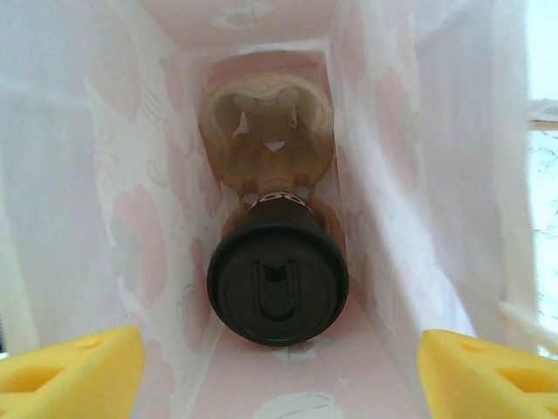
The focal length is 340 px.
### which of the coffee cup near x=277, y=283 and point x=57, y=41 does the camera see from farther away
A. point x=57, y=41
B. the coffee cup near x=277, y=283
B. the coffee cup near x=277, y=283

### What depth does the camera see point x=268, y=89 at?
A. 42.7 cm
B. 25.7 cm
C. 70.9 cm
B. 25.7 cm

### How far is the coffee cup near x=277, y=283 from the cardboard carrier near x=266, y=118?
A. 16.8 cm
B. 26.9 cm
A. 16.8 cm

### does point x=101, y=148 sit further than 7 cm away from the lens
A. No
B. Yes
B. Yes

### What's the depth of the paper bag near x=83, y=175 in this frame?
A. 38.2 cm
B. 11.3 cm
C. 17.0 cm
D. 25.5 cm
B. 11.3 cm

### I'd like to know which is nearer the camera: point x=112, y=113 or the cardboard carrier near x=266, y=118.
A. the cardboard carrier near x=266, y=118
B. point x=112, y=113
B. point x=112, y=113

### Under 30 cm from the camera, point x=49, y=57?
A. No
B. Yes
B. Yes

